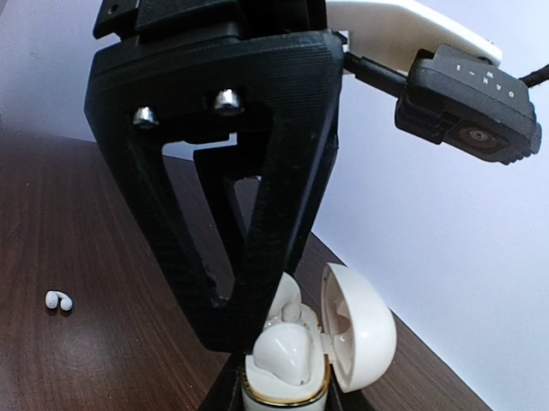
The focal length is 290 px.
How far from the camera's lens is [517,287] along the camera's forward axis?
0.406m

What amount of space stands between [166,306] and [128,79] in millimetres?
296

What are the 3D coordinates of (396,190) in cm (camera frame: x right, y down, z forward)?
(25.9, -2.9, 60.4)

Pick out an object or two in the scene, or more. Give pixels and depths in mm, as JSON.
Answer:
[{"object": "lid", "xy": [356, 321], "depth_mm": 71}, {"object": "open charging case", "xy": [257, 396], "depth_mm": 63}]

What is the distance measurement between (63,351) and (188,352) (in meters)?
0.126

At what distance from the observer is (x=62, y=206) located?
32.9cm

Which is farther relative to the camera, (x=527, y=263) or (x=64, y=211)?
(x=527, y=263)

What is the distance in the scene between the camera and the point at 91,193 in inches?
15.39

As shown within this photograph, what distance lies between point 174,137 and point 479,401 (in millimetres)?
649

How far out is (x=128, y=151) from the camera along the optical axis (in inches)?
2.51

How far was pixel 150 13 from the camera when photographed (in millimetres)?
55

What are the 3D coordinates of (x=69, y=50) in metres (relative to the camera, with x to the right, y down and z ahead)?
(-0.423, -0.311, 0.426)

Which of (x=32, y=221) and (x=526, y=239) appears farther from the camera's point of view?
(x=526, y=239)

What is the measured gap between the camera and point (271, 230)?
0.064 metres

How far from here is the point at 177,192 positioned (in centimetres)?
54.2

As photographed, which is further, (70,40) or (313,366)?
(70,40)

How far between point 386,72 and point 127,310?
0.307 meters

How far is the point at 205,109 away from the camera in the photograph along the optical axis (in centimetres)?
6.1
